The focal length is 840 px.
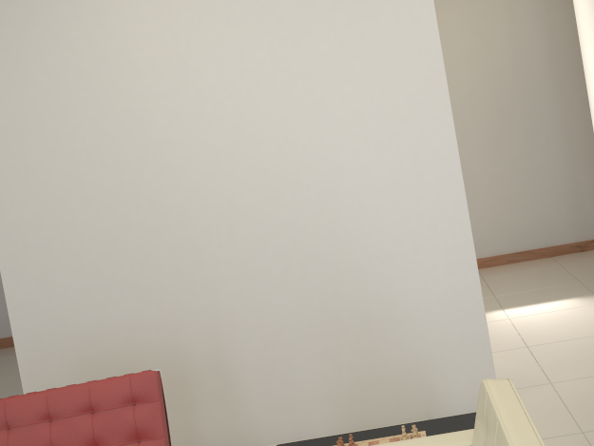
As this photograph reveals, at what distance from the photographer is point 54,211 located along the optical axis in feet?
15.0

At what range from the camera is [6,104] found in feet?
14.8

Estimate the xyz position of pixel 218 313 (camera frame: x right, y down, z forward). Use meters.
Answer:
(-0.41, 0.47, 4.56)

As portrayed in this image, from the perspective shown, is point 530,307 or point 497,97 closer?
point 530,307

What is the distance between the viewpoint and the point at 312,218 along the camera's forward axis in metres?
4.45

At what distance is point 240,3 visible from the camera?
432cm

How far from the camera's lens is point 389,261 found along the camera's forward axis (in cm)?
445

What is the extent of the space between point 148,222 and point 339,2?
5.01 ft

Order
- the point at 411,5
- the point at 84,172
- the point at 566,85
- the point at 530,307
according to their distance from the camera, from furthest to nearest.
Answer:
the point at 566,85 → the point at 530,307 → the point at 84,172 → the point at 411,5

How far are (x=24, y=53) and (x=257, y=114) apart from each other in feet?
4.12

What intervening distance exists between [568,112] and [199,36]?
442cm

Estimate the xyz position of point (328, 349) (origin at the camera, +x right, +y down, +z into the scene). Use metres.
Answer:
(0.17, 0.66, 4.54)

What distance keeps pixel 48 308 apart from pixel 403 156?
2.04m

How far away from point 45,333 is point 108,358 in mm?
363

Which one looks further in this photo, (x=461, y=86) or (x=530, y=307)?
(x=461, y=86)

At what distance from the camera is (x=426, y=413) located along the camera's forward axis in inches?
179

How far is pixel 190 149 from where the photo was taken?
4449 millimetres

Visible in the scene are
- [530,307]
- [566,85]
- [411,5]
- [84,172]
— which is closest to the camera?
[411,5]

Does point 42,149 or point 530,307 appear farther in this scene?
point 530,307

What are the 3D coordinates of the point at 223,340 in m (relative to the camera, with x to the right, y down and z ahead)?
(-0.38, 0.62, 4.58)

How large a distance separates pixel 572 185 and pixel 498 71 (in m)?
1.27

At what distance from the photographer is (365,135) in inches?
172

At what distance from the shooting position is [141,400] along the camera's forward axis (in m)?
3.41
